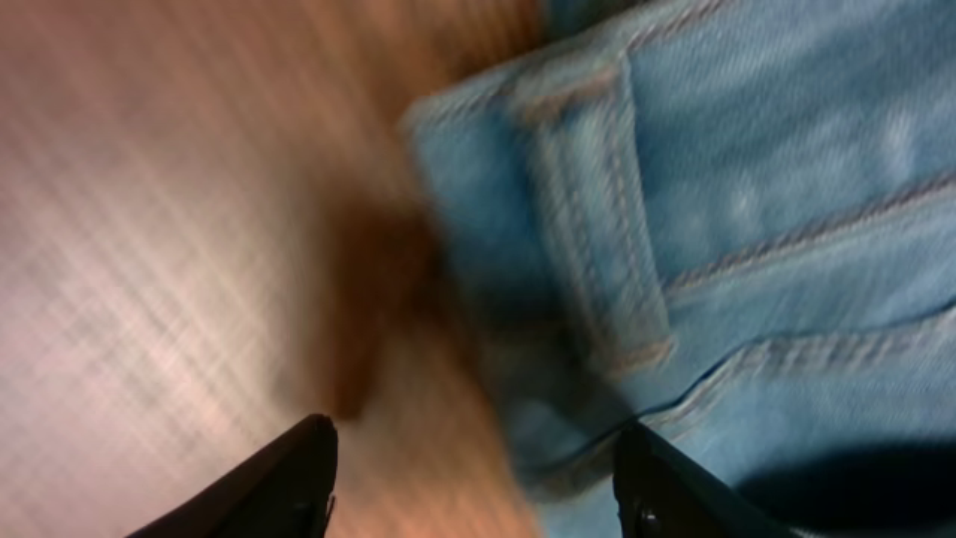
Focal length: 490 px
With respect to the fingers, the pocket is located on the right.
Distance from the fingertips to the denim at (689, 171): 0.06 metres.
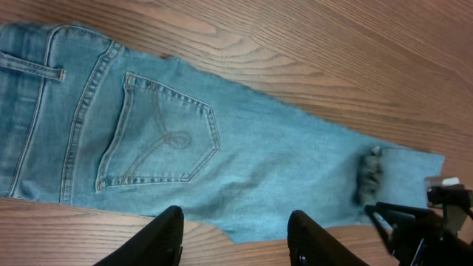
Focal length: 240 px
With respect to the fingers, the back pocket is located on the left.
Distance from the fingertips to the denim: 0.23 metres.
